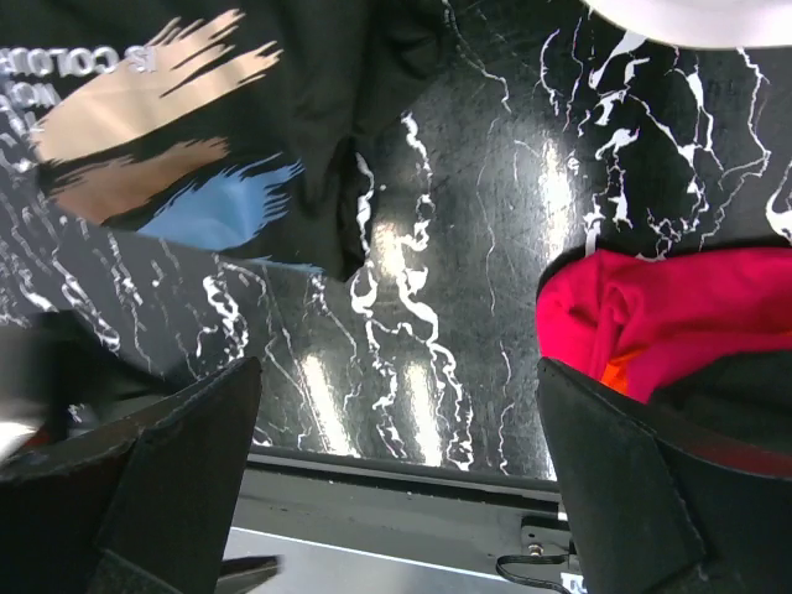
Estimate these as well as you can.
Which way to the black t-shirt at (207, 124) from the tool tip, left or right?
left
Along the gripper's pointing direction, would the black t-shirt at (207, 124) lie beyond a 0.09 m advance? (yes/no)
yes
